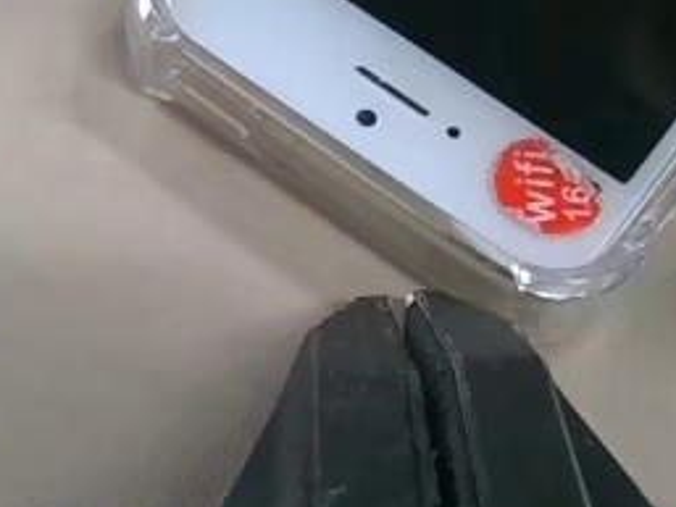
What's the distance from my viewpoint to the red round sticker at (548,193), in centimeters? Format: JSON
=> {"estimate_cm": 10.7}
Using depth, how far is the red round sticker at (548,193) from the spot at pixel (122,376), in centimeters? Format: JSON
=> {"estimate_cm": 4.7}
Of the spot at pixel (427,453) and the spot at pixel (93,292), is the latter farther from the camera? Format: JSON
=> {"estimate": true}
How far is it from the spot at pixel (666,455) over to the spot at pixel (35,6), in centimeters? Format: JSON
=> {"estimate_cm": 8.7}
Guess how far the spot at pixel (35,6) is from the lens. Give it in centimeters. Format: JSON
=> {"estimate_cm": 11.9}
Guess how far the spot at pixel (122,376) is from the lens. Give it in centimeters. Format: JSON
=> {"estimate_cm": 10.0}
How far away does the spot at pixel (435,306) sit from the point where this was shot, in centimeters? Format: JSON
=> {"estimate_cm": 11.0}
